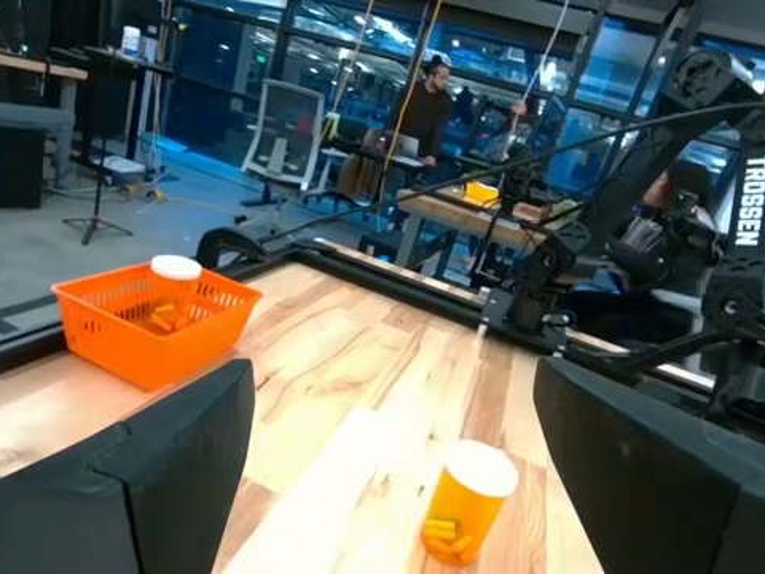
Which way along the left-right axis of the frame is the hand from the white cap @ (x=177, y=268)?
right
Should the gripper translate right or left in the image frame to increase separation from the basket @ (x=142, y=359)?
right
